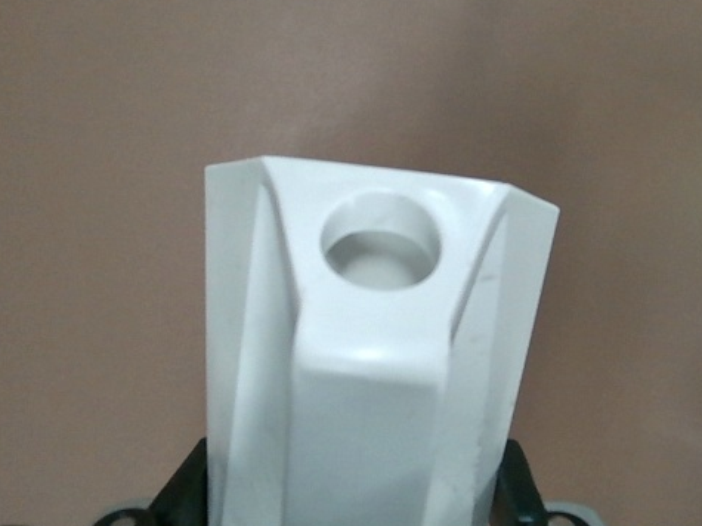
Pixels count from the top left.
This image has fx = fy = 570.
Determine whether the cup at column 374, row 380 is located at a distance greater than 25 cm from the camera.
No
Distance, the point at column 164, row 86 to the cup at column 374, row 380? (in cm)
51.6
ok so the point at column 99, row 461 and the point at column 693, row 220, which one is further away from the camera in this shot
point at column 693, row 220
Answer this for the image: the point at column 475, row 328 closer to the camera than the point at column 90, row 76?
Yes
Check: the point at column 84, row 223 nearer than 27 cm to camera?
No
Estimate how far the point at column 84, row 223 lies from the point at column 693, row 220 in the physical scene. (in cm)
60.7
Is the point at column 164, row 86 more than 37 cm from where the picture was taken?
Yes
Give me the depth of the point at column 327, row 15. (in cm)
58.9
